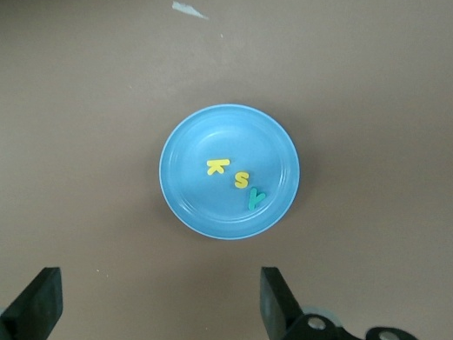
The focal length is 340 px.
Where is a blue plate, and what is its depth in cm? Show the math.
Location: (229, 160)
Edges: (159, 171), (298, 171)
Apparent size = 298 - 159 = 139 px
True size ≈ 19.6 cm
Depth = focal length × true size / apparent size = 340 × 19.6 / 139 = 47.9 cm
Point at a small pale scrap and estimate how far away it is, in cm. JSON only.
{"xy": [177, 6], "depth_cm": 47.5}
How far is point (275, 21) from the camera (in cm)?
46.4
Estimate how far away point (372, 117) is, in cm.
47.0
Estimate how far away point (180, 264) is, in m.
0.54
